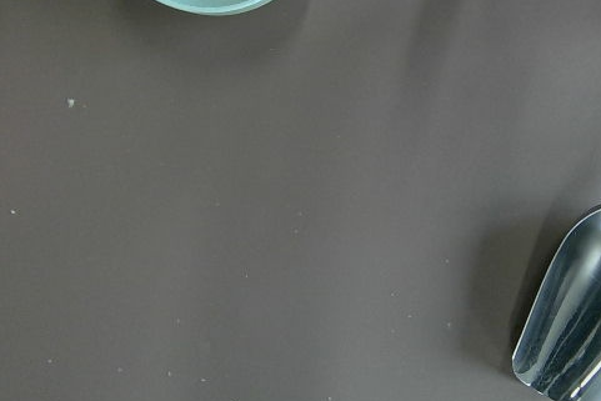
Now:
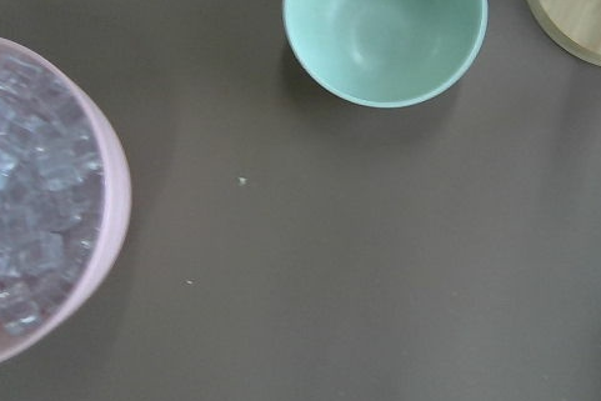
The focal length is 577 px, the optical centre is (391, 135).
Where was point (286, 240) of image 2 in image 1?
[124, 162]
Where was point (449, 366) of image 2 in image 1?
[297, 286]
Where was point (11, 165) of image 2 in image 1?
out of view
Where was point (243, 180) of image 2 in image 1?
[71, 102]
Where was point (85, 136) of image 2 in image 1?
out of view
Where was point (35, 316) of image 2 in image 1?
out of view
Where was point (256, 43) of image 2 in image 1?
out of view
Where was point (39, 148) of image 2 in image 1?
out of view
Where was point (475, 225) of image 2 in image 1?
[325, 143]
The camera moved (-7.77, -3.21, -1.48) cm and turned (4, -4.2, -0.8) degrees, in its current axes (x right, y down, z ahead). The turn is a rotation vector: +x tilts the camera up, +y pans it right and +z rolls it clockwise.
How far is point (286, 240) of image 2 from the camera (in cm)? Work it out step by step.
Match in image 1: (124, 162)
Lens distortion: small
With the camera's turn undone = (124, 162) rotated by (-4, 4.2, 0.8) degrees = (172, 198)
Parallax in x = 172 − 286 = -114 px
Pixels from centre = 172 − 391 = -219 px
Depth = (focal length × move right − pixels from centre × move ahead) ÷ parallax = (577 × (-7.77) − (-219) × (-1.48)) ÷ (-114) = (-4483.29 − 324.12) ÷ (-114) = -4807.41 ÷ (-114) = 42.2 cm
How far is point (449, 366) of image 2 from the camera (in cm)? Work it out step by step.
Match in image 1: (297, 286)
Lens distortion: small
With the camera's turn undone = (297, 286) rotated by (-4, 4.2, 0.8) degrees = (336, 327)
Parallax in x = 336 − 449 = -113 px
Pixels from centre = 336 − 391 = -55 px
Depth = (focal length × move right − pixels from centre × move ahead) ÷ parallax = (577 × (-7.77) − (-55) × (-1.48)) ÷ (-113) = (-4483.29 − 81.4) ÷ (-113) = -4564.69 ÷ (-113) = 40.4 cm
